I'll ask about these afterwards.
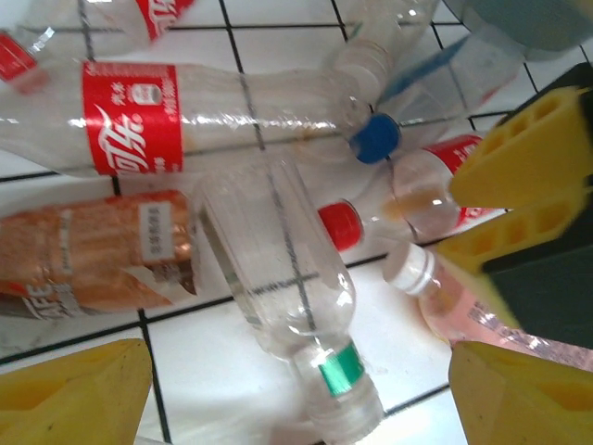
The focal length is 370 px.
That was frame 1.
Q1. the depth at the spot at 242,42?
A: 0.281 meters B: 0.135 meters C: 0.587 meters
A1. A

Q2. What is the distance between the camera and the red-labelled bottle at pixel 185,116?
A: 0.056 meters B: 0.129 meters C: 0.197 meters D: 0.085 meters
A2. C

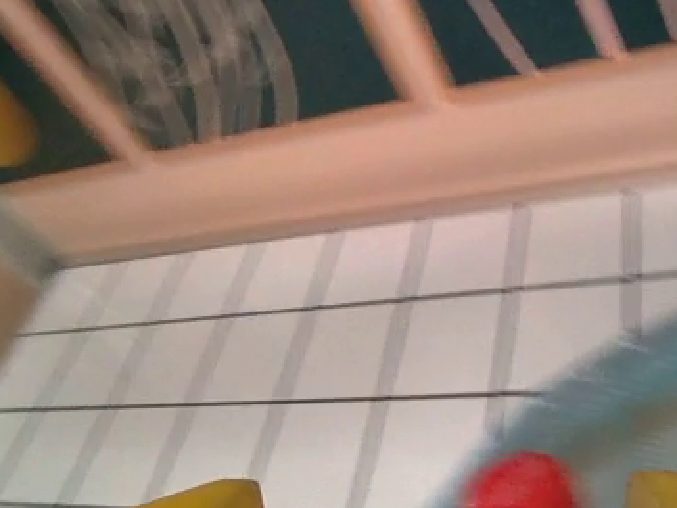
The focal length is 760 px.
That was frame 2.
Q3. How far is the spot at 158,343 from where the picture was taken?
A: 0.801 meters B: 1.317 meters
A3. A

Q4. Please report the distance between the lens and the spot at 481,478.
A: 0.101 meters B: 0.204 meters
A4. B

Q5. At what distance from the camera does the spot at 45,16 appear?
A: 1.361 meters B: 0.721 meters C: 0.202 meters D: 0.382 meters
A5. B

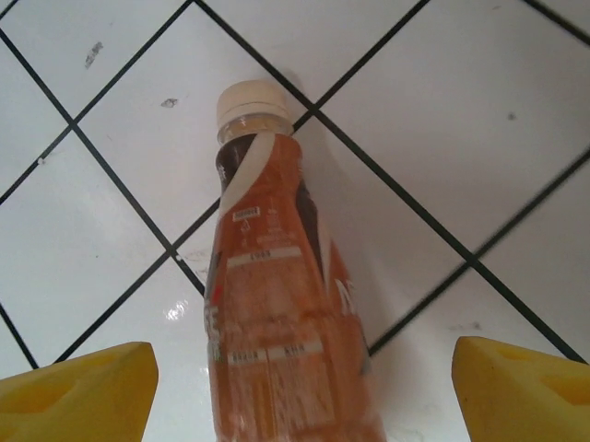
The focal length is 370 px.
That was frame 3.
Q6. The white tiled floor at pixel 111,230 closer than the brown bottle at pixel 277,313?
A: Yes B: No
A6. B

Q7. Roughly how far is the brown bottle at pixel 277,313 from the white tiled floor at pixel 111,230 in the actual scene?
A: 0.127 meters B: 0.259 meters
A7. A

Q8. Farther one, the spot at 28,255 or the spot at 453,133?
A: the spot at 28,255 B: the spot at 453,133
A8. A

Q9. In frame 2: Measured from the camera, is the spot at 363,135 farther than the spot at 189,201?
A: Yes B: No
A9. B

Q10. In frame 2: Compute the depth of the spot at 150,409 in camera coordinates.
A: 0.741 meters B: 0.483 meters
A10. A

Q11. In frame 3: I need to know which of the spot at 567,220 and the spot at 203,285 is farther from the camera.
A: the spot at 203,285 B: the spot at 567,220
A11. A

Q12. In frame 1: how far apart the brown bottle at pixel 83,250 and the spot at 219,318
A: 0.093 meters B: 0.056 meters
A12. A

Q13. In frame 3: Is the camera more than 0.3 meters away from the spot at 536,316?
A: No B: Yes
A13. A

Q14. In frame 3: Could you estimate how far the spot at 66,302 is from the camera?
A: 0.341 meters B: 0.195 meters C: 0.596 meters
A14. B

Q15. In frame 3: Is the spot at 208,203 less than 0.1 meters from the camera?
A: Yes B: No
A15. B

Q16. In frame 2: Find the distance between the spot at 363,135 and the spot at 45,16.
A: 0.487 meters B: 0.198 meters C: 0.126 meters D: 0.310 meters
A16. D

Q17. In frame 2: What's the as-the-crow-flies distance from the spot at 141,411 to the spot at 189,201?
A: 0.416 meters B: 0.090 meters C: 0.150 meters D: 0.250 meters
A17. D

